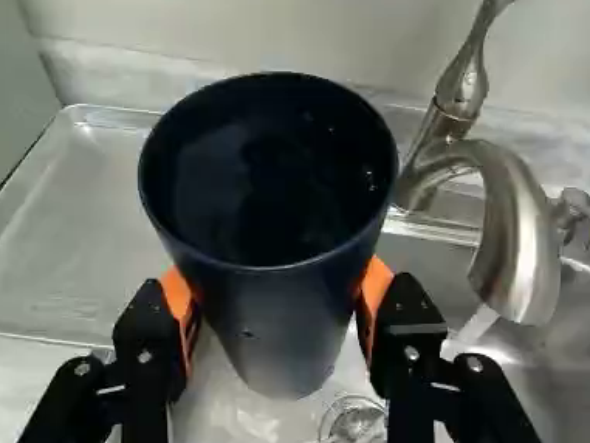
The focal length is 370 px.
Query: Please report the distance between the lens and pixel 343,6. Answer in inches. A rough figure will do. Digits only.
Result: 16
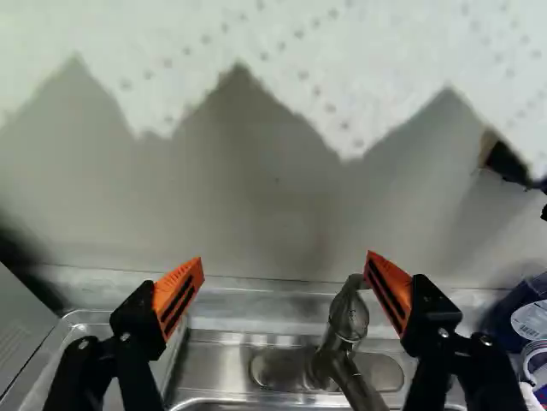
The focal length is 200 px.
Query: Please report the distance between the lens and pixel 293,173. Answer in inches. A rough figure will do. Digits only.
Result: 10
